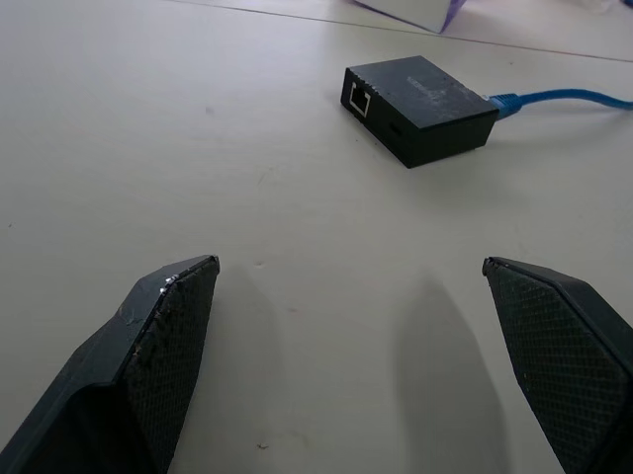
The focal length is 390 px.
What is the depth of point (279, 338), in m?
0.10
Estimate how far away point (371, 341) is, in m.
0.11
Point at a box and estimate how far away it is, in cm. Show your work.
Pixel: (420, 107)
Opposite edges: (345, 69), (473, 148)
Apparent span = √((473 − 345)² + (148 − 69)²) = 150 px
Physical span ≈ 6.9 cm
Distance from the camera = focal length × physical span ÷ apparent span = 390 × 6.9 ÷ 150 = 17.9 cm
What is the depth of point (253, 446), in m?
0.09
